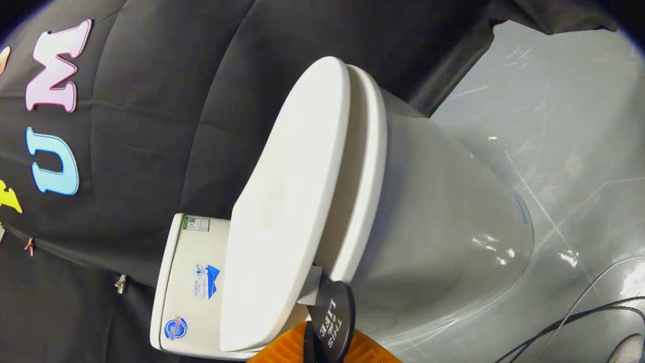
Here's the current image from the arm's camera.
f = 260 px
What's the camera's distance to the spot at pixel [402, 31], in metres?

0.550 metres

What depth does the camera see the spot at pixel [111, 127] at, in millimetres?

549 millimetres

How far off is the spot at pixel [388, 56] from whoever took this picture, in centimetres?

59.8 centimetres

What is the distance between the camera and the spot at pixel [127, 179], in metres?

0.671 metres

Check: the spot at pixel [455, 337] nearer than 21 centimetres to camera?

no

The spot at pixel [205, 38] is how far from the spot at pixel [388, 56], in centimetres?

45.1 centimetres

